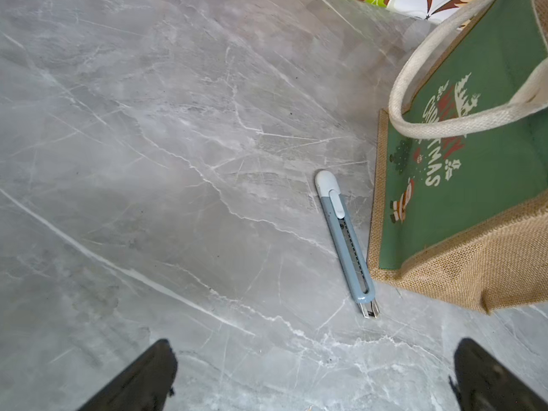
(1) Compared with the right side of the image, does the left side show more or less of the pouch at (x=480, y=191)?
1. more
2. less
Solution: 2. less
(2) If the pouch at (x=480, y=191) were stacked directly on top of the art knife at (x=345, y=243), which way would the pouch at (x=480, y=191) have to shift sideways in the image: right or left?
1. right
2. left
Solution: 2. left
